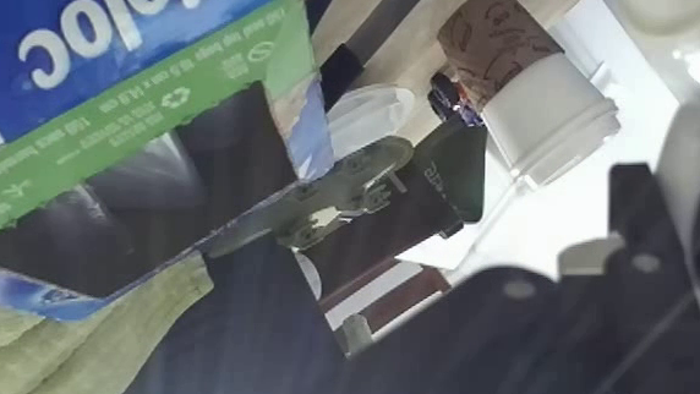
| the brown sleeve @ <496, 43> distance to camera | 580 millimetres |
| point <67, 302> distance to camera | 363 millimetres |
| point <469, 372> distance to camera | 116 millimetres |
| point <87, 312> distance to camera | 391 millimetres |
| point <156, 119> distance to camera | 253 millimetres |
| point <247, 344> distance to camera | 628 millimetres |
